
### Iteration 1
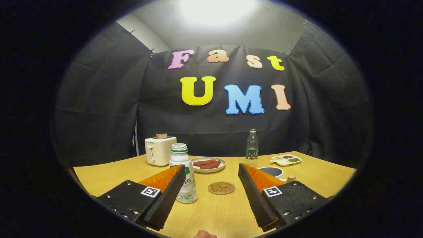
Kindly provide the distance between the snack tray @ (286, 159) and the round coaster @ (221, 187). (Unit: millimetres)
405 mm

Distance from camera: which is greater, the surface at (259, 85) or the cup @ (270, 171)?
the surface at (259, 85)


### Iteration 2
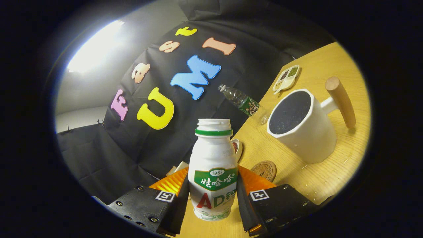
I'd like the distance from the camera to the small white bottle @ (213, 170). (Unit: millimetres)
91 mm

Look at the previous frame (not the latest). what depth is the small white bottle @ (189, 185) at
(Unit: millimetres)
199 mm


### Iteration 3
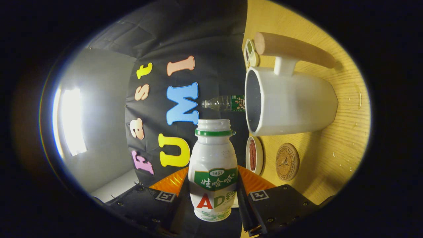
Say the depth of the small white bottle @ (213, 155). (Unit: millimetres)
97 mm


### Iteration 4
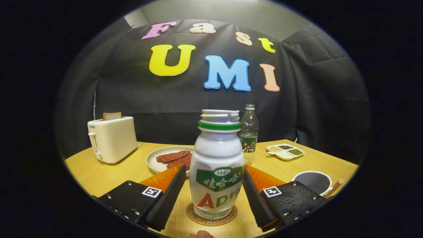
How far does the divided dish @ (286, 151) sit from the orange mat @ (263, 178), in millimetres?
379 mm

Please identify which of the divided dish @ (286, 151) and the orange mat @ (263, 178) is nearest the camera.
the orange mat

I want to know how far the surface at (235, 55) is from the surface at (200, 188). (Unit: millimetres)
891 mm

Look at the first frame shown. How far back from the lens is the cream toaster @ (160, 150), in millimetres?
446 mm

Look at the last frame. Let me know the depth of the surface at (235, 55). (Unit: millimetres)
663 mm

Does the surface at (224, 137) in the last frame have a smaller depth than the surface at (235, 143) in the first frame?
yes

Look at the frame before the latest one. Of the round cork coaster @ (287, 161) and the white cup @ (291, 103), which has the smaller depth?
the white cup

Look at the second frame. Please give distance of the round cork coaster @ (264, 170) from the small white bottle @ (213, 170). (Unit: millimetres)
142 mm

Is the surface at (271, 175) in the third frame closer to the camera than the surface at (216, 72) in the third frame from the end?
yes

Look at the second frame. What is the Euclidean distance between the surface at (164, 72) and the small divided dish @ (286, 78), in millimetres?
873 mm

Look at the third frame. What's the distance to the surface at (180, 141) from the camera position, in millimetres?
794 mm

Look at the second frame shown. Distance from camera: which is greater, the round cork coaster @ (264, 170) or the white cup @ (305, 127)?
the round cork coaster

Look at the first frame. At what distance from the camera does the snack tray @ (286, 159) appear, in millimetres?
459 mm

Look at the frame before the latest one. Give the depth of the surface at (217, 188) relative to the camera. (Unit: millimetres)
90 mm

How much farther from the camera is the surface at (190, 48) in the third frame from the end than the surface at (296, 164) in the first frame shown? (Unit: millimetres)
344 mm

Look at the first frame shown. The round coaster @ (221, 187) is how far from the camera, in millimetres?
278 mm

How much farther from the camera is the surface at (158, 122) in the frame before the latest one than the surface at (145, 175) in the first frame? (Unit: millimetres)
519 mm

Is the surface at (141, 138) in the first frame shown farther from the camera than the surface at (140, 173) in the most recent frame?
yes

